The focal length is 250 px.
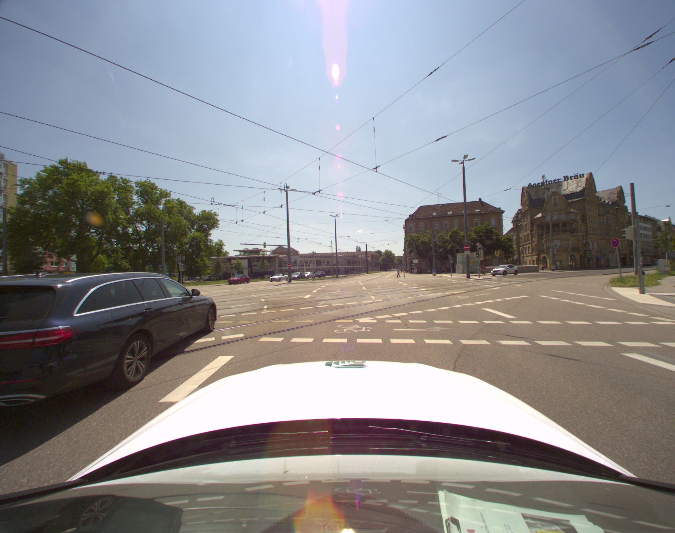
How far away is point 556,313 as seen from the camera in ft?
25.8

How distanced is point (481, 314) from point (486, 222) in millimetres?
61245

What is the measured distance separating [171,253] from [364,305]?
56.6 m

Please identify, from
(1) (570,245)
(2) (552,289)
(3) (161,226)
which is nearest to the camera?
(2) (552,289)

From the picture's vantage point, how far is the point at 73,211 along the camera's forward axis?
34840mm

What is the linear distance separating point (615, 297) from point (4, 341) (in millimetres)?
17211

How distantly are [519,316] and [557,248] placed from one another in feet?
238

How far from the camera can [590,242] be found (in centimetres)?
6830

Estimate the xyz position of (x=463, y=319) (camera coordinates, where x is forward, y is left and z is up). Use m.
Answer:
(7.11, -3.42, -1.52)

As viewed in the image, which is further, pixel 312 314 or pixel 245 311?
pixel 245 311

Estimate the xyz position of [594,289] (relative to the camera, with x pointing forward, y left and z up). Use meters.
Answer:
(14.47, -14.47, -1.37)

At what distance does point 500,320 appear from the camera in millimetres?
6919

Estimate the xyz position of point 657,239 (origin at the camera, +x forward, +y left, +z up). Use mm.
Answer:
(27791, -34695, 2732)

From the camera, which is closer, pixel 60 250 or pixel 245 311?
pixel 245 311

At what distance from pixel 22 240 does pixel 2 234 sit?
5.93 metres

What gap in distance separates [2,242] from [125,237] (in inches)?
497

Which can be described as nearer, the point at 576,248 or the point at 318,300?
the point at 318,300

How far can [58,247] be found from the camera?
4014 cm

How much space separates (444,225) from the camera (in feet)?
245

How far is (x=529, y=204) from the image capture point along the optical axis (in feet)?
257

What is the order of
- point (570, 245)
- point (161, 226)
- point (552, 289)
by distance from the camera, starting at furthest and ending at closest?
point (570, 245), point (161, 226), point (552, 289)

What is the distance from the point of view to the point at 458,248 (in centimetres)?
6927

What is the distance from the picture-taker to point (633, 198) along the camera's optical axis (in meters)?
19.7
